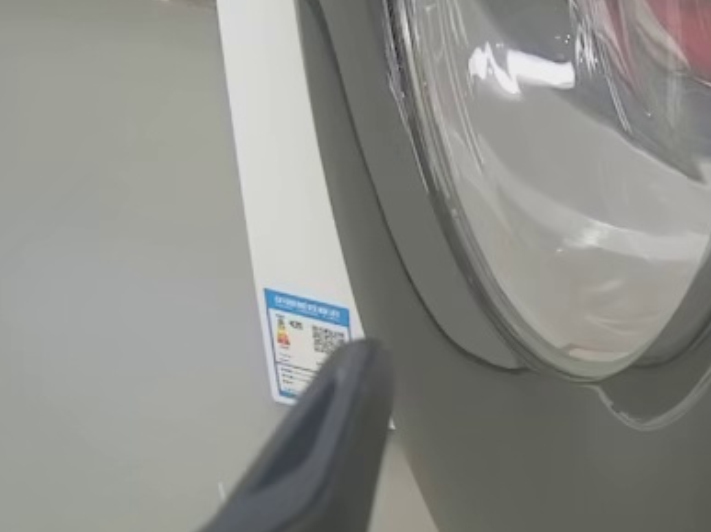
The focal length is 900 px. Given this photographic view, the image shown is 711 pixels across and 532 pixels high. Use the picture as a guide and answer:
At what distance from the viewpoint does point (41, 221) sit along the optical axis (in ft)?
3.098

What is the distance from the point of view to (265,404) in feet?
2.432

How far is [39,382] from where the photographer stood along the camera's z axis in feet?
2.578

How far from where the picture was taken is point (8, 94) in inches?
45.07

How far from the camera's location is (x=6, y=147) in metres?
1.053

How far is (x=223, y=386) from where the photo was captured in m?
0.768

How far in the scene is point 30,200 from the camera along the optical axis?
3.193 ft

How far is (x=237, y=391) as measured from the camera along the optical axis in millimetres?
762
